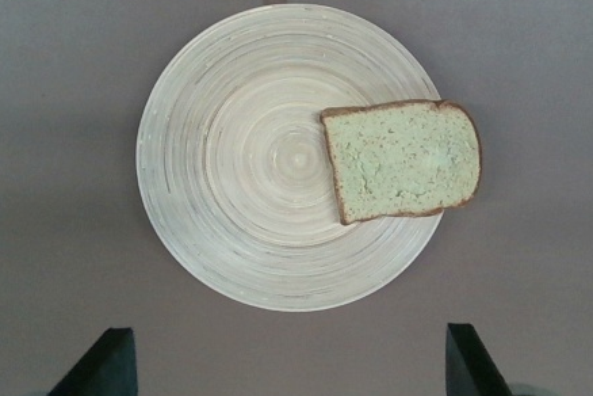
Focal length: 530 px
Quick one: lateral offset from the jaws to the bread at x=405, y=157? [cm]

right 8.4

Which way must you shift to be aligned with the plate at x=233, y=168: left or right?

left

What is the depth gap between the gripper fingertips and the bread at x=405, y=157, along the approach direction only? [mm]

332

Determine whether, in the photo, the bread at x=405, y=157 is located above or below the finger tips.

above

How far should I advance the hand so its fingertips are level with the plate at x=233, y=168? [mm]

368

